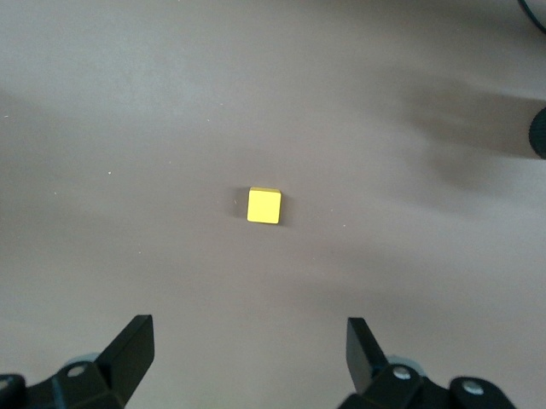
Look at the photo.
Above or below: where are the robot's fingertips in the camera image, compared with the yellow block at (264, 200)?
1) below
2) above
1
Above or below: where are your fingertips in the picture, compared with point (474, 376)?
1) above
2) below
1
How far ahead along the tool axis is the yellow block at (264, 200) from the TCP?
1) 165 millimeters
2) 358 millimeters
2
